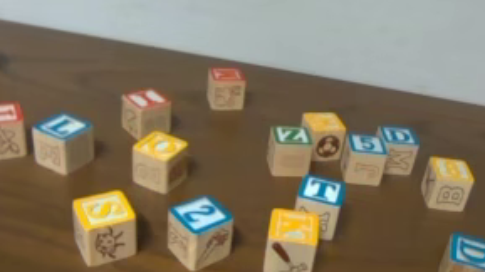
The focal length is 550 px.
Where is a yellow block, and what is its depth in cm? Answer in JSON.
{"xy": [104, 210], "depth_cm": 32.1}
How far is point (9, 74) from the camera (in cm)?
50.6
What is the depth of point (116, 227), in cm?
31.6
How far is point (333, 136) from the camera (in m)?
0.453
